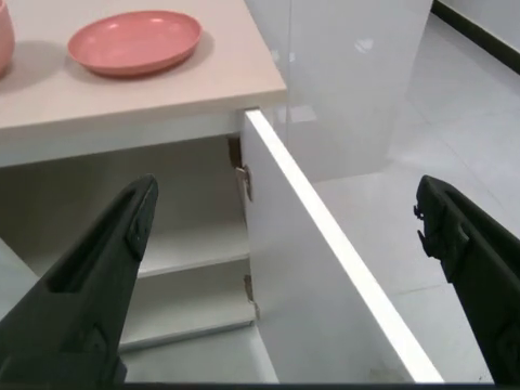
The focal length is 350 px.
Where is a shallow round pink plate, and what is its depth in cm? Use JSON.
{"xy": [133, 43], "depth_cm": 46.4}
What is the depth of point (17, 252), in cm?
66.8
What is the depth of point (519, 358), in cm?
7.4
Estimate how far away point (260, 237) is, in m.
0.508
